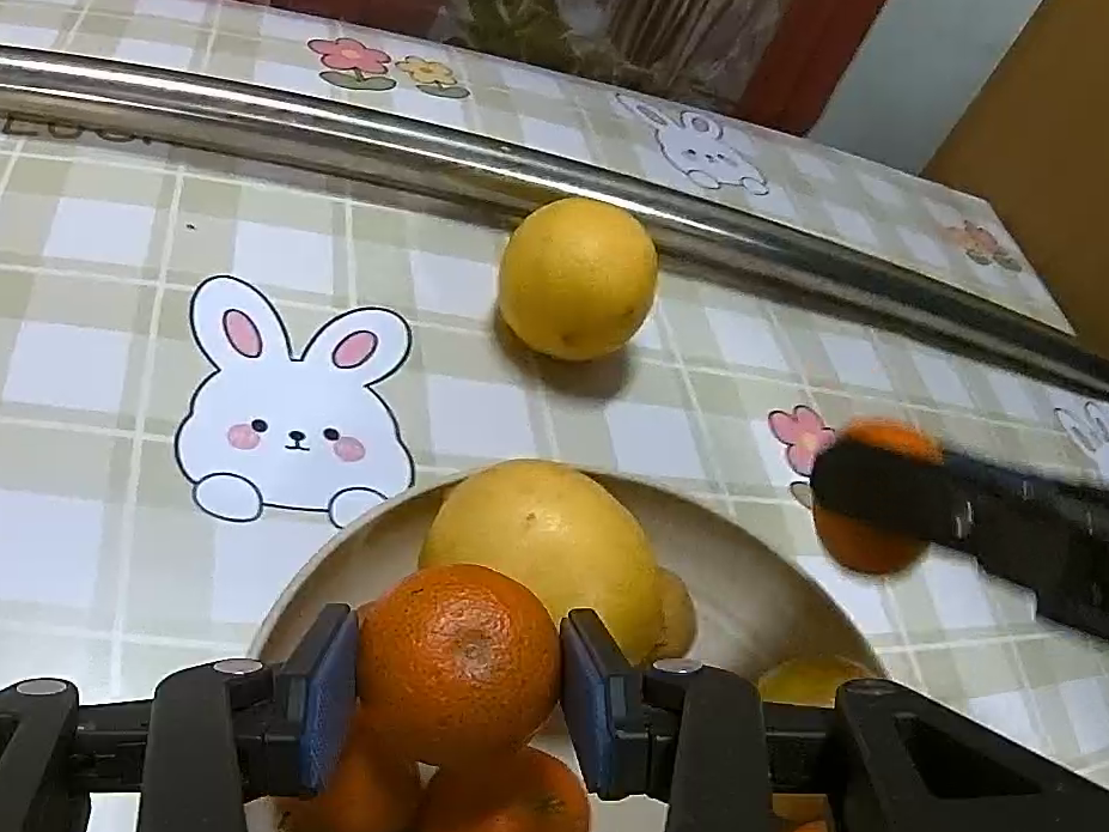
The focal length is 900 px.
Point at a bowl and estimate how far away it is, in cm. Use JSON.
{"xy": [760, 564], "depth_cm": 25.7}
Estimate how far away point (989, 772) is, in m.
0.072
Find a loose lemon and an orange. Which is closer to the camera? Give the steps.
Loose lemon: pixel (577, 279), depth ≈ 28.7 cm
Orange: pixel (457, 666), depth ≈ 13.1 cm
Compare the depths: 13.1 < 28.7
Closer: orange
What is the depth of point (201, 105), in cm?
31.3
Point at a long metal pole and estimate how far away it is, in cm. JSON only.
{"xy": [353, 151], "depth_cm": 33.2}
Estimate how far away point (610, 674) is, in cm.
11.6
